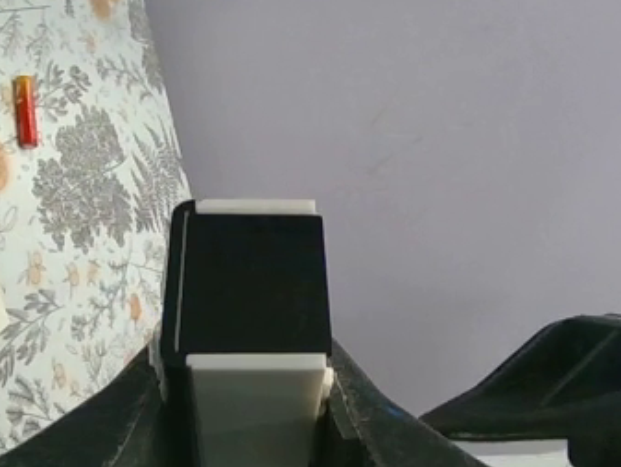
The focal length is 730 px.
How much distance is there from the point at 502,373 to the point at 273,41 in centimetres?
52.9

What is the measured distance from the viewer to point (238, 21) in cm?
72.0

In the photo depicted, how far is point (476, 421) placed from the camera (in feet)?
0.76

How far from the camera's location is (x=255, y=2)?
71.4 cm

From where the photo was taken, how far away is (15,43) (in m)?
0.44

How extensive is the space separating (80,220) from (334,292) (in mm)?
365

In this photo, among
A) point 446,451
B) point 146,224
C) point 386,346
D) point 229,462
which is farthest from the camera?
point 386,346

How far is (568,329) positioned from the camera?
270mm

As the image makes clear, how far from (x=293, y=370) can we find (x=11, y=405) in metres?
0.32

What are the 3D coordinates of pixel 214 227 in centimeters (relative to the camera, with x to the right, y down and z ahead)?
(-1.4, -0.1, 10.6)

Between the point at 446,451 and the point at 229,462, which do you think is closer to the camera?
the point at 446,451

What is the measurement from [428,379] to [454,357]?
39mm

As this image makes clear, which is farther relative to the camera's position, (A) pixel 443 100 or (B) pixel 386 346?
(B) pixel 386 346

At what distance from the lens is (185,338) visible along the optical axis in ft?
0.32

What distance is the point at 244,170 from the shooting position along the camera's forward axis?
76.2 cm

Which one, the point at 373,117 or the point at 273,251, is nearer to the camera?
the point at 273,251

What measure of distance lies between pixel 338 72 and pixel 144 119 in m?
0.20

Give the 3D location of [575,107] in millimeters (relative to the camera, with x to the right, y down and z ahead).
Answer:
(251, -119, 710)

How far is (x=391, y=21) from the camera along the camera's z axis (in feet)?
2.32

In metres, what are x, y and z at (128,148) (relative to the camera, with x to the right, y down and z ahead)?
(-0.150, -0.069, 0.586)

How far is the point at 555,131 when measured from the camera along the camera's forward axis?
71.8 cm

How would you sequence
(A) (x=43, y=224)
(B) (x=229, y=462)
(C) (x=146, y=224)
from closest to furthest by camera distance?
(B) (x=229, y=462), (A) (x=43, y=224), (C) (x=146, y=224)

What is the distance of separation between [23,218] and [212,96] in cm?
36.4
